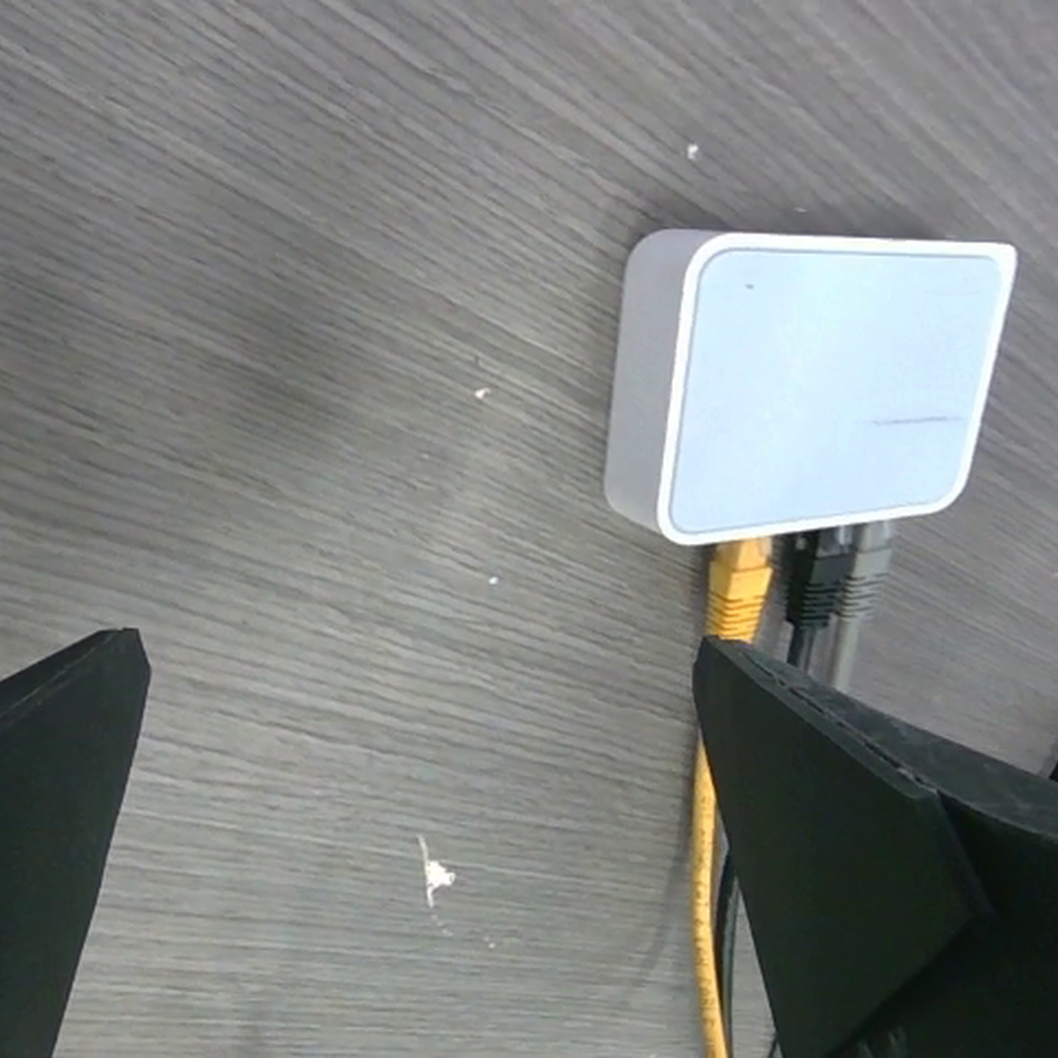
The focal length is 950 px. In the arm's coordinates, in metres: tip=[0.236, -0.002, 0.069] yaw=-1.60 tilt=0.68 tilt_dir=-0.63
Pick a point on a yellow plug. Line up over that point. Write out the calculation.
Yellow plug: pixel (741, 585)
Where the gripper would land: (297, 534)
Offset right in the picture ≈ 0.111 m
Offset up in the picture ≈ -0.025 m
Picture right, in the arm's axes = (cos(yaw), sin(yaw)) = (cos(-1.60), sin(-1.60)) = (-0.029, -1.000)
Picture up, in the arm's axes = (-sin(yaw), cos(yaw)) = (1.000, -0.029)
Move = offset right * picture right + offset up * picture up = 0.111 * (-0.029, -1.000) + (-0.025) * (1.000, -0.029) = (-0.028, -0.110) m
Target = tip + move = (0.236, -0.002) + (-0.028, -0.110) = (0.208, -0.112) m
Distance to move = sqrt((-0.028)^2 + (-0.110)^2) = 0.114 m
Lined up before moving (within 0.02 m)? 0.114 >= 0.02, so no
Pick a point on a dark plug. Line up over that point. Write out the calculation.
Dark plug: pixel (816, 578)
Where the gripper would land: (297, 534)
Offset right in the picture ≈ 0.137 m
Offset up in the picture ≈ -0.027 m
Picture right, in the arm's axes = (cos(yaw), sin(yaw)) = (cos(-1.60), sin(-1.60)) = (-0.029, -1.000)
Picture up, in the arm's axes = (-sin(yaw), cos(yaw)) = (1.000, -0.029)
Move = offset right * picture right + offset up * picture up = 0.137 * (-0.029, -1.000) + (-0.027) * (1.000, -0.029) = (-0.031, -0.136) m
Target = tip + move = (0.236, -0.002) + (-0.031, -0.136) = (0.205, -0.138) m
Distance to move = sqrt((-0.031)^2 + (-0.136)^2) = 0.139 m
Lined up before moving (within 0.02 m)? 0.139 >= 0.02, so no
